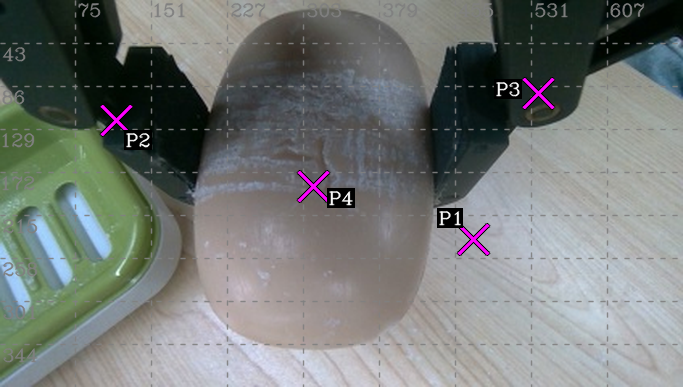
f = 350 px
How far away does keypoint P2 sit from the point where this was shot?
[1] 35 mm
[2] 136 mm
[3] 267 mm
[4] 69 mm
4
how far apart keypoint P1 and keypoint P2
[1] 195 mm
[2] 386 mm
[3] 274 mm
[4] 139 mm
4
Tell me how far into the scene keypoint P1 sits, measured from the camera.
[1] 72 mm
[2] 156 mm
2
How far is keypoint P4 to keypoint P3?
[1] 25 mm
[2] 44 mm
2
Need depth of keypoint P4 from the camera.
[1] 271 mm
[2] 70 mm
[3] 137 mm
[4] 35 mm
2
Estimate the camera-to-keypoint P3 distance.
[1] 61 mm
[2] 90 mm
1
